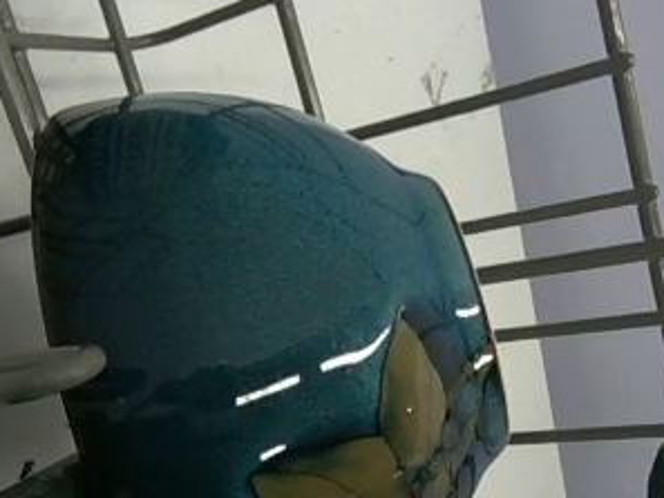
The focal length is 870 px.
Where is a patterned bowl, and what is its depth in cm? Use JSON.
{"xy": [289, 427], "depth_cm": 13.1}
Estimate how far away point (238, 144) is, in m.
0.138
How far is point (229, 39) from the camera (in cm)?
32.2
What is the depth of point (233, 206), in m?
0.133
